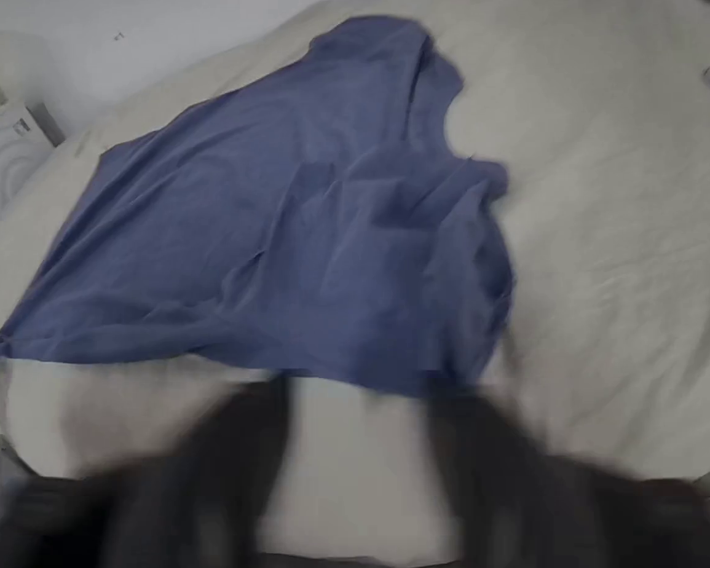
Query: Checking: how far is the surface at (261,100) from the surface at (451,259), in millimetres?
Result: 414mm
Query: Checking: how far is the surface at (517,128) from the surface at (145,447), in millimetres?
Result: 372mm
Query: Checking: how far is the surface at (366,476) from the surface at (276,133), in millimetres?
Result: 355mm
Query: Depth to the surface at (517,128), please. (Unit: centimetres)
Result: 25.1cm
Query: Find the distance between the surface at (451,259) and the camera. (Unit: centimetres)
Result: 16.8cm
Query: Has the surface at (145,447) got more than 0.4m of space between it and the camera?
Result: no
